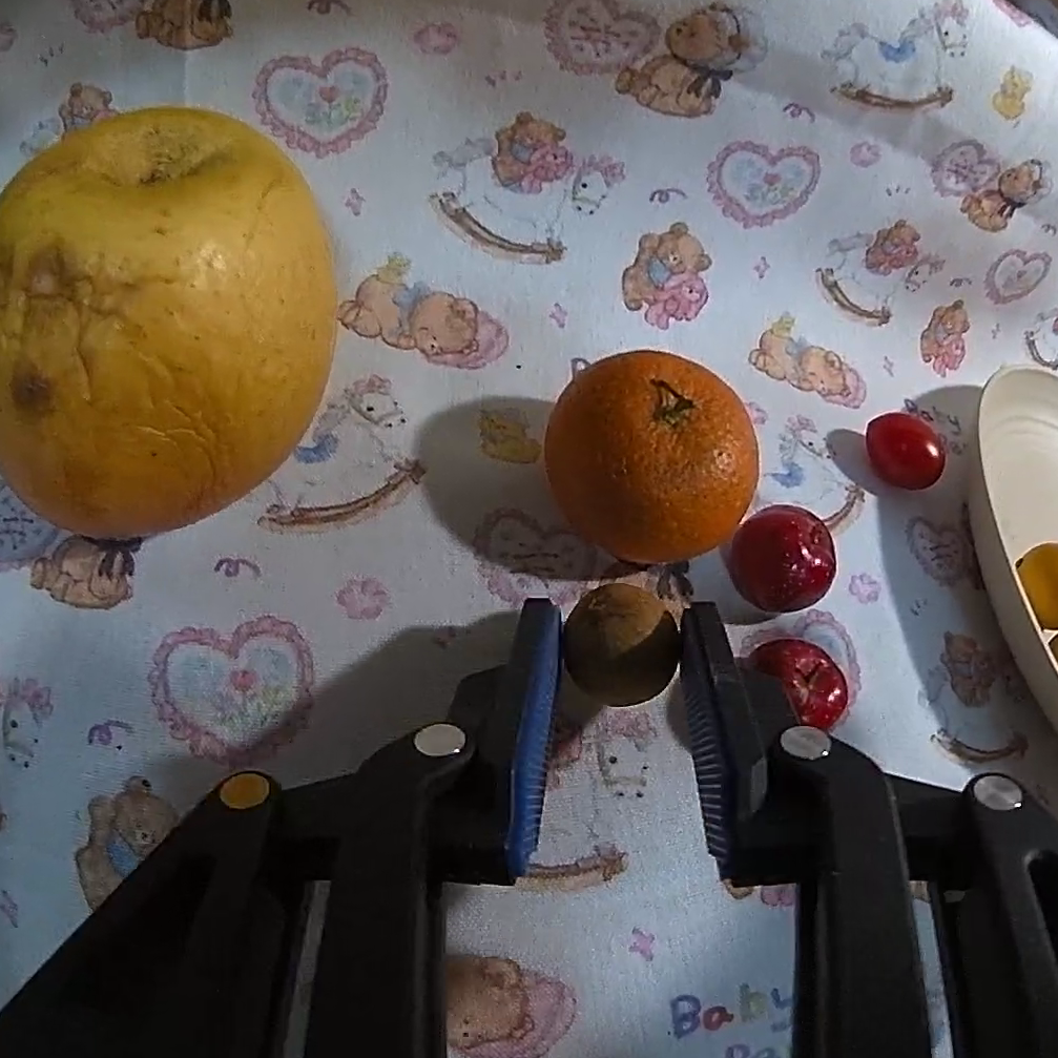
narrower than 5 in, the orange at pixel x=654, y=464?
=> Yes
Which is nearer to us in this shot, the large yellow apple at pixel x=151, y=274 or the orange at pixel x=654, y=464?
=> large yellow apple
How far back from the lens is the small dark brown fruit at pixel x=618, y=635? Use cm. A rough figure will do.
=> 12
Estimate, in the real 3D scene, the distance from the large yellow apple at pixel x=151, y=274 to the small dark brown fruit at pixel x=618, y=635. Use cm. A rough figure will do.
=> 10
